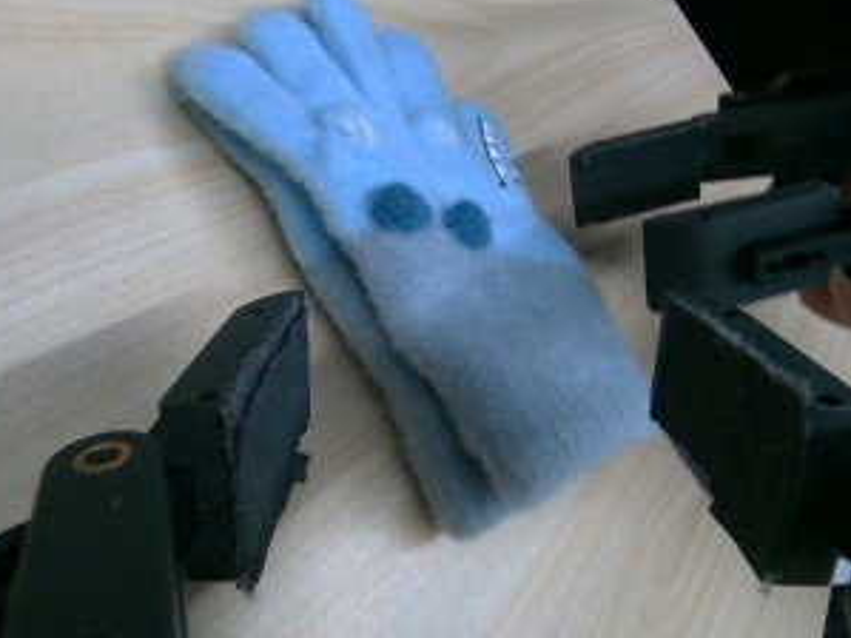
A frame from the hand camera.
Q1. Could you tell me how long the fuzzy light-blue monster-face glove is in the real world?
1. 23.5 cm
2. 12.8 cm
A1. 2.

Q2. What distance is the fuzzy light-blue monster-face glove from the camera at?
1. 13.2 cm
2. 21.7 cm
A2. 1.

